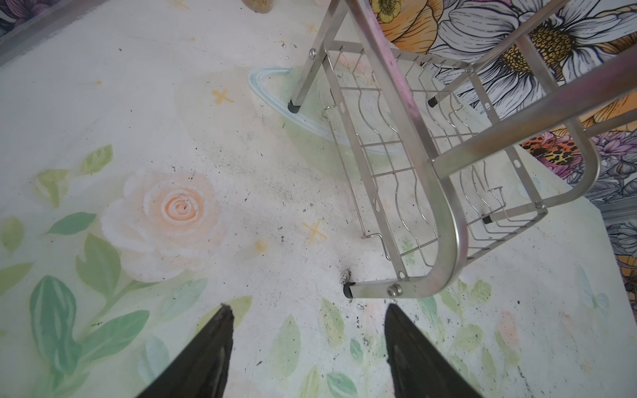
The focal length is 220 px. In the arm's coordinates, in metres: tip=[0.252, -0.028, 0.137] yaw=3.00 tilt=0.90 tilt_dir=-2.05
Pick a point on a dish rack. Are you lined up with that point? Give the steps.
Dish rack: pixel (419, 161)
Going straight down, the gripper lands at: (258, 300)
Offset right in the image ≈ 0.065 m
Offset up in the image ≈ 0.078 m
Image right, in the arm's axes = (cos(yaw), sin(yaw)) = (cos(3.00), sin(3.00)) = (-0.990, 0.141)
Image up, in the arm's axes = (-sin(yaw), cos(yaw)) = (-0.141, -0.990)
Move = offset right · image right + offset up · image up = 0.065 · (-0.990, 0.141) + 0.078 · (-0.141, -0.990) = (-0.075, -0.068) m
Goal = tip + move = (0.252, -0.028) + (-0.075, -0.068) = (0.177, -0.096) m
Length of the move = √((-0.075)² + (-0.068)²) = 0.101 m
Lined up (within 0.02 m)? 0.101 ≥ 0.02, so no
